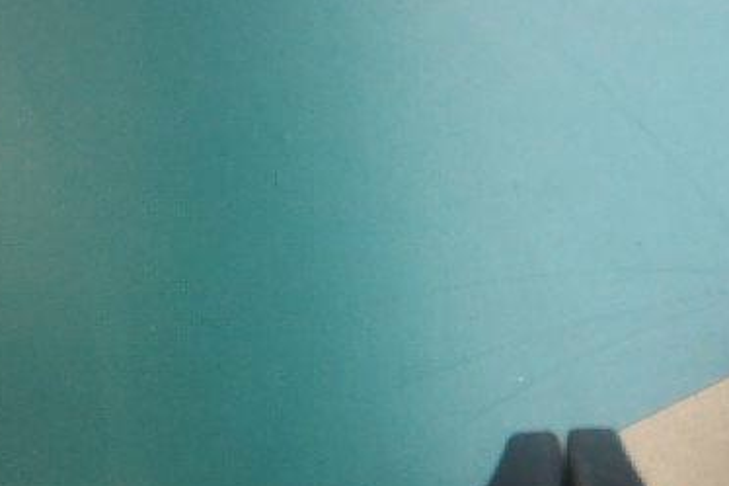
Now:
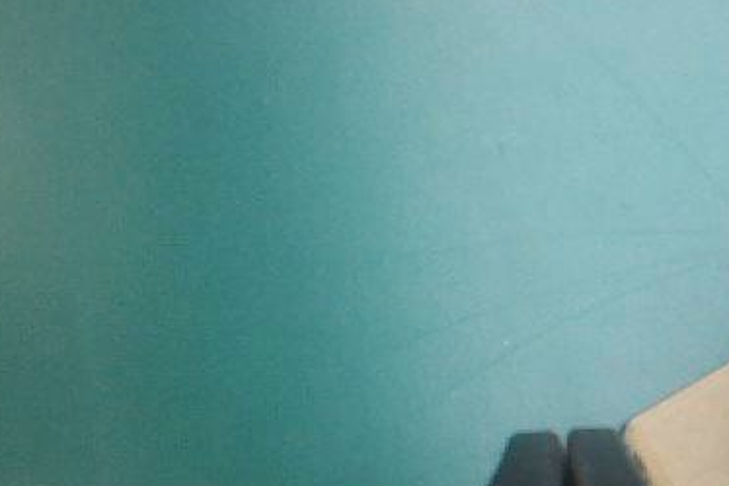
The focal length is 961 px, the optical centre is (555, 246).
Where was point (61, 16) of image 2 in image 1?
[89, 52]
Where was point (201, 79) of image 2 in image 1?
[225, 114]
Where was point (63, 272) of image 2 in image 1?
[85, 302]
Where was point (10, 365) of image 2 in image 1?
[31, 395]
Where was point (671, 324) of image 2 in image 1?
[684, 362]
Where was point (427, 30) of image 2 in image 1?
[447, 68]
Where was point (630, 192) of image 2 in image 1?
[644, 230]
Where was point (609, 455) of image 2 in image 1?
on the gripper
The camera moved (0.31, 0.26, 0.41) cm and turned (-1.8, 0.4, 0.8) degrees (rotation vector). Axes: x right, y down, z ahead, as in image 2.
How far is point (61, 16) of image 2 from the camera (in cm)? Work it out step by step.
Same point in image 1: (89, 52)
Lens distortion: small
Corrected for the turn = (89, 52) rotated by (1.8, -0.4, -0.8) degrees = (75, 26)
Disparity in x = 75 − 61 = 14 px
Pixels from centre = 75 − 555 = -480 px
Depth = (focal length × move right − pixels from centre × move ahead) ÷ disparity = (961 × 0.31 − (-480) × 0.41) ÷ 14 = (297.91 − (-196.8)) ÷ 14 = 494.71 ÷ 14 = 35.3 cm
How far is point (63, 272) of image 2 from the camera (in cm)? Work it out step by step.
Same point in image 1: (85, 302)
Lens distortion: small
Corrected for the turn = (85, 302) rotated by (1.8, -0.4, -0.8) degrees = (78, 279)
Disparity in x = 78 − 63 = 15 px
Pixels from centre = 78 − 555 = -477 px
Depth = (focal length × move right − pixels from centre × move ahead) ÷ disparity = (961 × 0.31 − (-477) × 0.41) ÷ 15 = (297.91 − (-195.57)) ÷ 15 = 493.48 ÷ 15 = 32.9 cm
